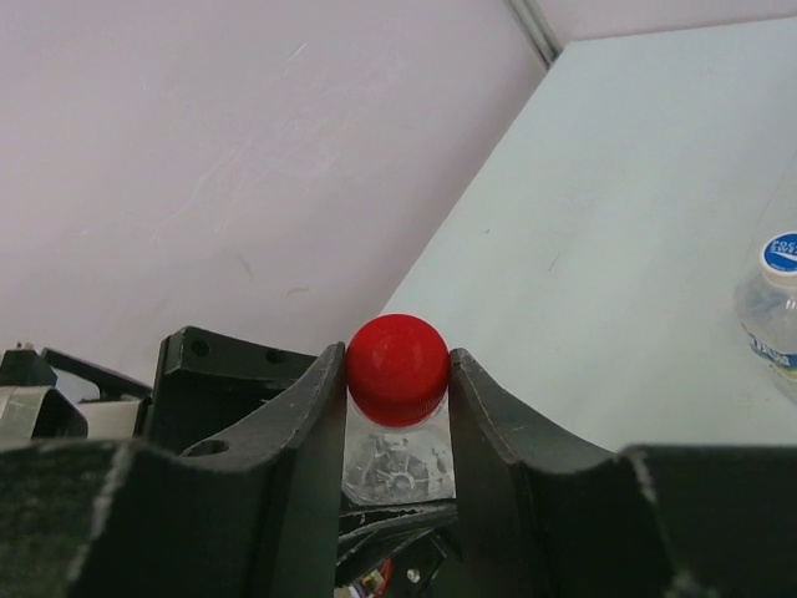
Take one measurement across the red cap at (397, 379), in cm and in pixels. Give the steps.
Actual size ≈ 3.3 cm
Edges: (397, 314), (397, 426)
Size in the image = 426 - 314 = 112 px
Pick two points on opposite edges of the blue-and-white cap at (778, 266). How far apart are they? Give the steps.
Actual size ≈ 2.9 cm
Edges: (778, 236), (778, 285)
Size in the image = 285 - 236 = 49 px
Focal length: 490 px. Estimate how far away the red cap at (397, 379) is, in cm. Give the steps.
Distance from the camera = focal length * actual size / size in the image = 490 * 3.3 / 112 = 14.4 cm
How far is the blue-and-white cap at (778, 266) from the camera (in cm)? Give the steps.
Distance from the camera = focal length * actual size / size in the image = 490 * 2.9 / 49 = 29.0 cm
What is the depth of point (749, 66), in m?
0.576
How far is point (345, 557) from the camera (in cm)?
19.9
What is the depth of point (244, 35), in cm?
61.9
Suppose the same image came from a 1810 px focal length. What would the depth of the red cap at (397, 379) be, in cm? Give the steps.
Distance from the camera = focal length * actual size / size in the image = 1810 * 3.3 / 112 = 53.3 cm
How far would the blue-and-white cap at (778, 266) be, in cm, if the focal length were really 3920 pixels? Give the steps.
Distance from the camera = focal length * actual size / size in the image = 3920 * 2.9 / 49 = 232.0 cm
